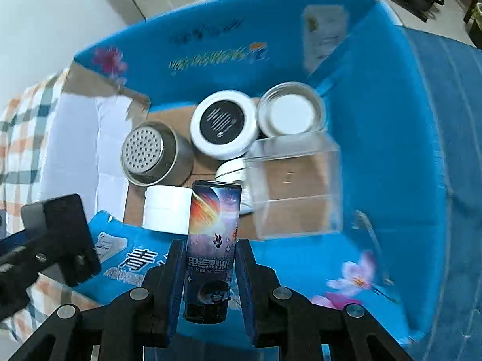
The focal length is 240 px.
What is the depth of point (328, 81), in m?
0.21
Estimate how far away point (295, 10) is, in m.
0.15
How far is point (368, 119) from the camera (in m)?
0.16
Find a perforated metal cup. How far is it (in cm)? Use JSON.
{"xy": [155, 155], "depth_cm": 22.4}
